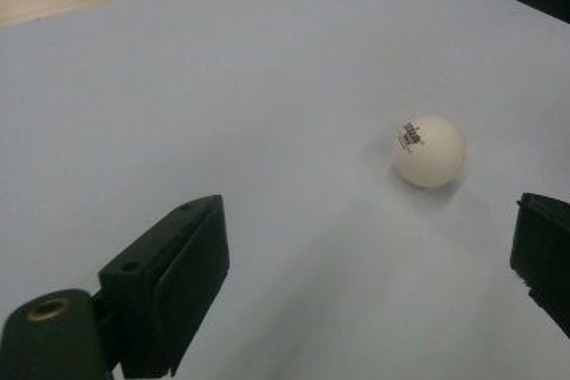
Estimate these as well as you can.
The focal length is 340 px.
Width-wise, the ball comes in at 3.7 centimetres.
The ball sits 17.6 centimetres from the camera.
